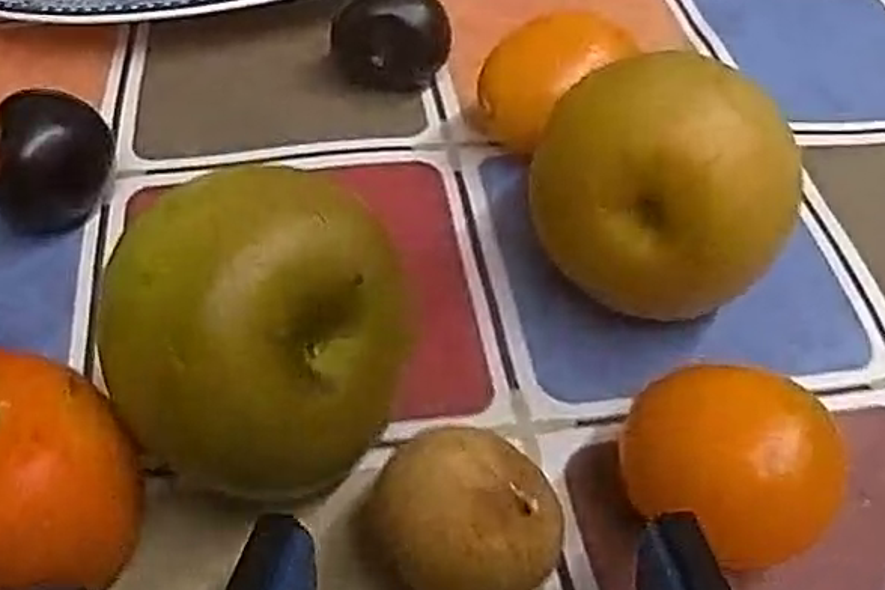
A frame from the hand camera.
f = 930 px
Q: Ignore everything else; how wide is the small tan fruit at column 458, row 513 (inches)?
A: Approximately 1.1 inches
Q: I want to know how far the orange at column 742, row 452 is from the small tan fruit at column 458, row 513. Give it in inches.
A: Approximately 1.6 inches
